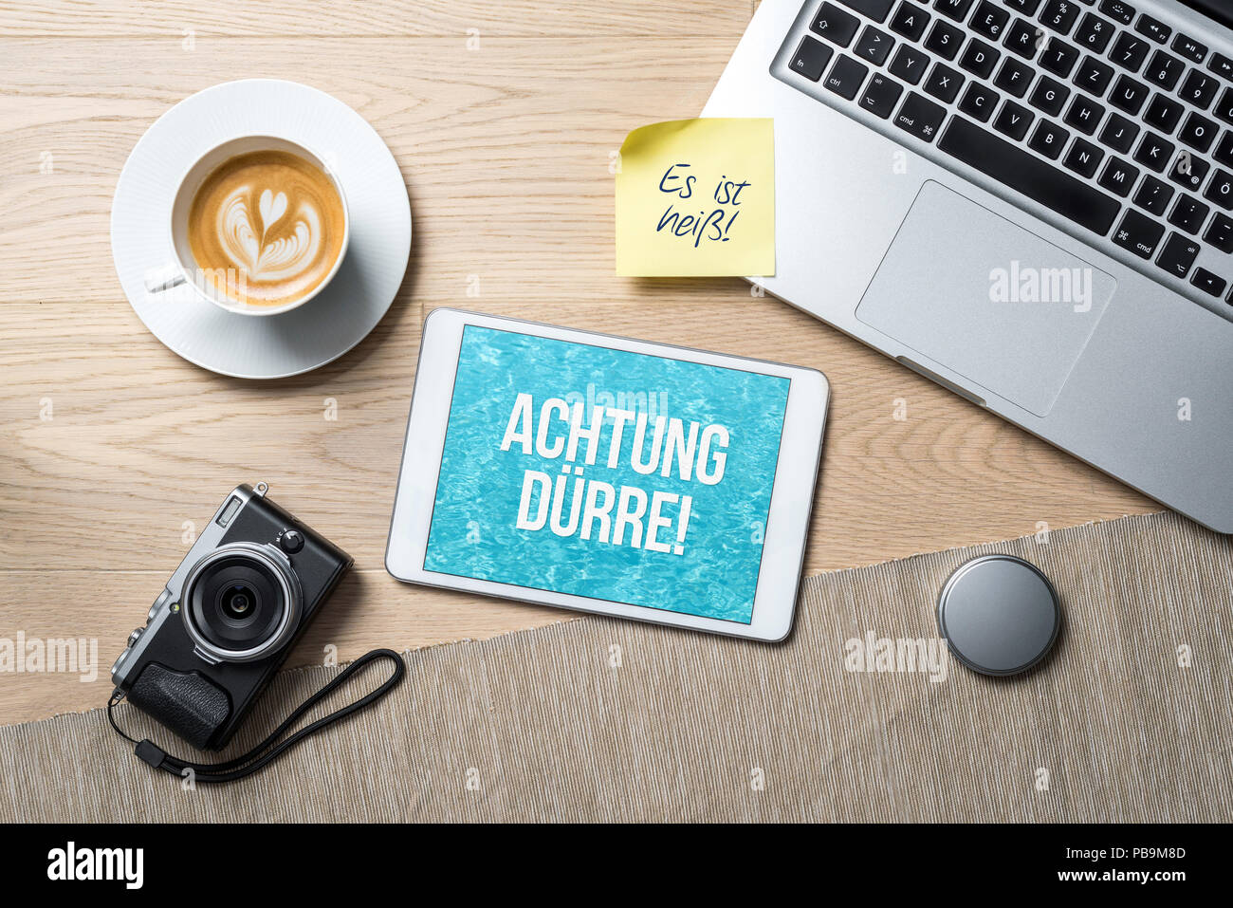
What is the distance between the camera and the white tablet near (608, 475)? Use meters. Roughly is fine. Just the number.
0.53
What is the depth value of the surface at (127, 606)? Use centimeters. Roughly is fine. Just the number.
53
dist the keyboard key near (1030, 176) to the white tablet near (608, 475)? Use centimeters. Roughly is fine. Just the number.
25
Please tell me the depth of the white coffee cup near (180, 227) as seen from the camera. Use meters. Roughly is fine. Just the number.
0.49
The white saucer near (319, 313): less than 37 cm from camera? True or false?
false
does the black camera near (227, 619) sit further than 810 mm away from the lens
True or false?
false
